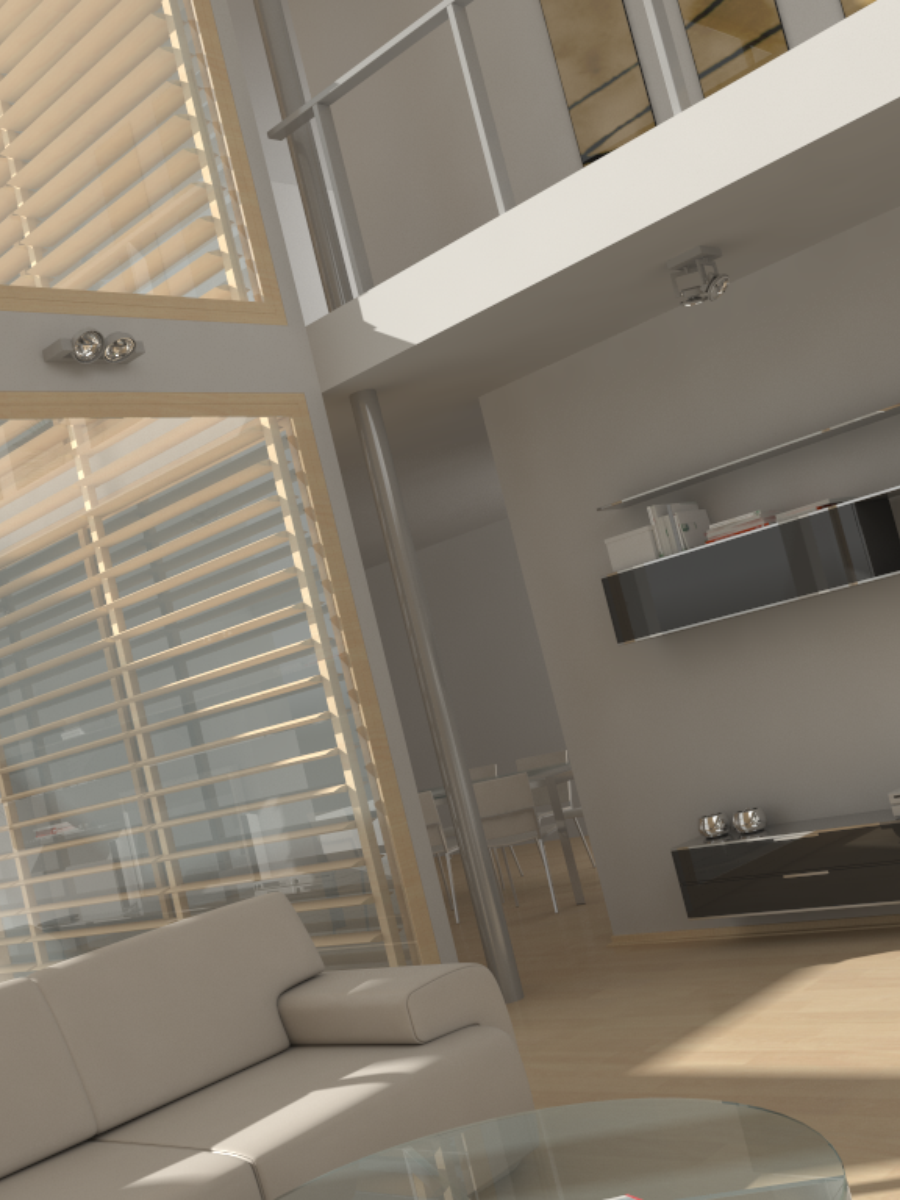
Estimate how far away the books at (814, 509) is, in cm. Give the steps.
Edge pixels: (774, 522), (845, 498)
Real size ~ 29.2 cm
Size in pixels = sqrt((845 - 774)**2 + (522 - 498)**2) = 75 px
Focal length ~ 1390 px
Depth = focal length * real size / size in pixels = 1390 * 29.2 / 75 = 541.2 cm
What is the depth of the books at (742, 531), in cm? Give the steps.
Edge pixels: (706, 537), (768, 525)
Real size ~ 25.7 cm
Size in pixels = sqrt((768 - 706)**2 + (537 - 525)**2) = 63 px
Depth = focal length * real size / size in pixels = 1390 * 25.7 / 63 = 567.0 cm
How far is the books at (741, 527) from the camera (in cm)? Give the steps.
Edge pixels: (706, 537), (767, 520)
Real size ~ 26.1 cm
Size in pixels = sqrt((767 - 706)**2 + (537 - 520)**2) = 63 px
Depth = focal length * real size / size in pixels = 1390 * 26.1 / 63 = 575.9 cm
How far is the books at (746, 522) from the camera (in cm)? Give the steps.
Edge pixels: (707, 534), (775, 516)
Real size ~ 28.7 cm
Size in pixels = sqrt((775 - 707)**2 + (534 - 516)**2) = 70 px
Depth = focal length * real size / size in pixels = 1390 * 28.7 / 70 = 569.9 cm
